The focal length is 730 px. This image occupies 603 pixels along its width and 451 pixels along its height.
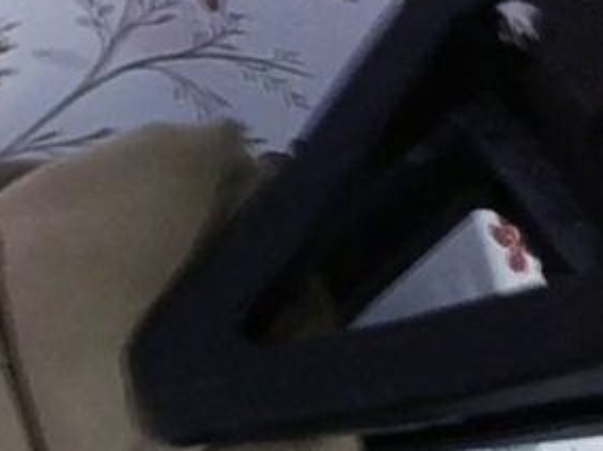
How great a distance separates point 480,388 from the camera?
73 mm

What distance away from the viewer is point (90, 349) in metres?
0.10

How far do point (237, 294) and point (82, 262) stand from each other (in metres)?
0.03

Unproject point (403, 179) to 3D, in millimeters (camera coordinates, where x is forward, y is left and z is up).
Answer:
(101, -14, 6)

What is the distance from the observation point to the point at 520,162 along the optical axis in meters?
0.09

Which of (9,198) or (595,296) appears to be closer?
(595,296)

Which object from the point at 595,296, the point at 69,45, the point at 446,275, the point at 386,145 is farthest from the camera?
the point at 446,275

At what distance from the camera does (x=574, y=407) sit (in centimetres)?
8.7

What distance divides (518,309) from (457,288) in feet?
0.28

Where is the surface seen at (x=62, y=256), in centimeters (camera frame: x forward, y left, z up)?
(10.0, 3.4, -0.4)

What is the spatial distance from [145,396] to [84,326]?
1.4cm

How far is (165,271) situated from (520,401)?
0.05 m

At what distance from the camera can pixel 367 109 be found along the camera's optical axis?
89 millimetres

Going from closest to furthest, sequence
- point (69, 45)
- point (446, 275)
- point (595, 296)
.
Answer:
point (595, 296), point (69, 45), point (446, 275)

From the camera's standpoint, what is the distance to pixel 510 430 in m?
0.09

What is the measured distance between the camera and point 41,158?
11.9 centimetres

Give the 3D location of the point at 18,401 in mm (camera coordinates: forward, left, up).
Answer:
(99, 42, -25)

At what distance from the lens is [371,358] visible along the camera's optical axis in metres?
0.08

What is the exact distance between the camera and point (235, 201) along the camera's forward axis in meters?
0.11

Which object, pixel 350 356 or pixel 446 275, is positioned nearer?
pixel 350 356

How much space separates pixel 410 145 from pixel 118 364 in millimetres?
50

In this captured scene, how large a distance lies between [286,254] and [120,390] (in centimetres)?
3.1

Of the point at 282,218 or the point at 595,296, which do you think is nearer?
the point at 595,296
